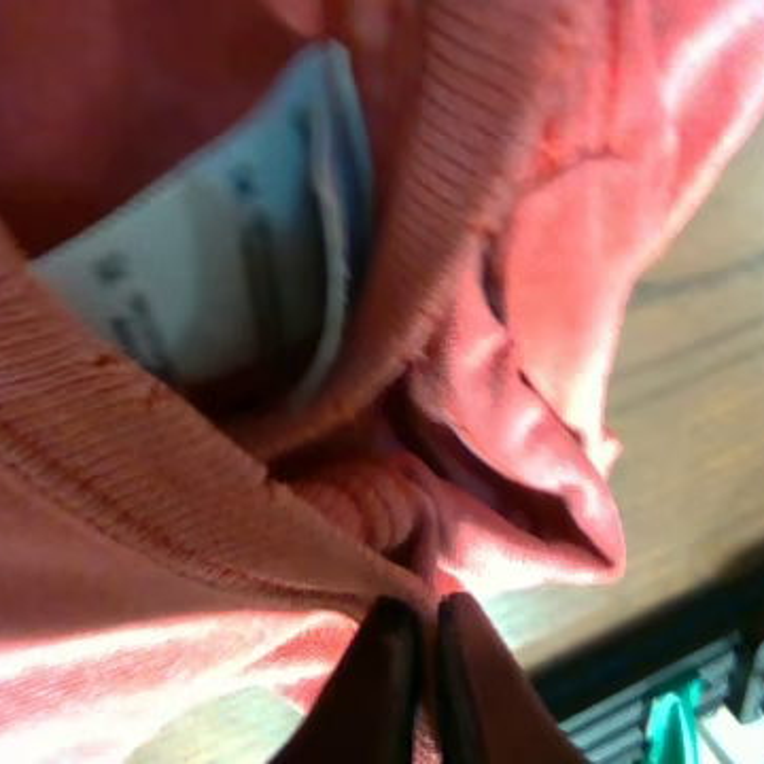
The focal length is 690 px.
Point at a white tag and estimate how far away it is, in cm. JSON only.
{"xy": [206, 276], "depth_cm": 11.8}
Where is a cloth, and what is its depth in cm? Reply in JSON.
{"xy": [56, 552], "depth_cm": 10.9}
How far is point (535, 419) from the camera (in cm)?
14.3
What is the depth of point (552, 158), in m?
0.126
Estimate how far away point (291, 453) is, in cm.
13.4
